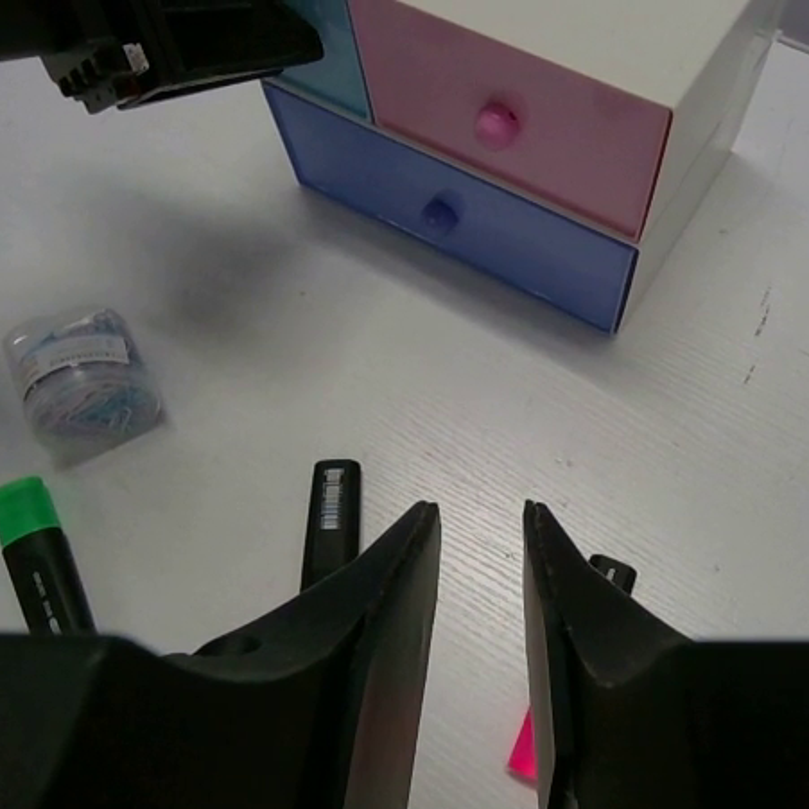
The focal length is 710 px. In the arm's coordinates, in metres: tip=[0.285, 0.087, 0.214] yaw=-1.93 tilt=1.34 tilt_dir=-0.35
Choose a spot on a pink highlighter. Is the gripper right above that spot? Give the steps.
Pink highlighter: pixel (522, 757)
Going straight down, the gripper lands at: (495, 664)
Offset right in the image ≈ 0.013 m
Offset up in the image ≈ -0.041 m
Image right, in the arm's axes = (cos(yaw), sin(yaw)) = (cos(-1.93), sin(-1.93)) = (-0.352, -0.936)
Image up, in the arm's axes = (-sin(yaw), cos(yaw)) = (0.936, -0.352)
Move = offset right * image right + offset up * image up = 0.013 * (-0.352, -0.936) + (-0.041) * (0.936, -0.352) = (-0.043, 0.002) m
Target = tip + move = (0.285, 0.087) + (-0.043, 0.002) = (0.242, 0.089) m
Length of the move = sqrt((-0.043)^2 + 0.002^2) = 0.043 m
Lined up (within 0.02 m)? 0.043 >= 0.02, so no
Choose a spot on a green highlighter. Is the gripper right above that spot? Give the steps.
Green highlighter: pixel (36, 551)
Going straight down, the gripper lands at: (495, 664)
Offset right in the image ≈ -0.222 m
Offset up in the image ≈ 0.046 m
Image right, in the arm's axes = (cos(yaw), sin(yaw)) = (cos(-1.93), sin(-1.93)) = (-0.352, -0.936)
Image up, in the arm's axes = (-sin(yaw), cos(yaw)) = (0.936, -0.352)
Move = offset right * image right + offset up * image up = -0.222 * (-0.352, -0.936) + 0.046 * (0.936, -0.352) = (0.121, 0.192) m
Target = tip + move = (0.285, 0.087) + (0.121, 0.192) = (0.406, 0.279) m
Length of the move = sqrt(0.121^2 + 0.192^2) = 0.227 m
Lined up (within 0.02 m)? 0.227 >= 0.02, so no
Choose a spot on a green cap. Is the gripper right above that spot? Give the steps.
Green cap: pixel (20, 503)
Going straight down, the gripper lands at: (495, 664)
Offset right in the image ≈ -0.238 m
Offset up in the image ≈ 0.070 m
Image right, in the arm's axes = (cos(yaw), sin(yaw)) = (cos(-1.93), sin(-1.93)) = (-0.352, -0.936)
Image up, in the arm's axes = (-sin(yaw), cos(yaw)) = (0.936, -0.352)
Move = offset right * image right + offset up * image up = -0.238 * (-0.352, -0.936) + 0.070 * (0.936, -0.352) = (0.149, 0.198) m
Target = tip + move = (0.285, 0.087) + (0.149, 0.198) = (0.434, 0.285) m
Length of the move = sqrt(0.149^2 + 0.198^2) = 0.248 m
Lined up (within 0.02 m)? 0.248 >= 0.02, so no
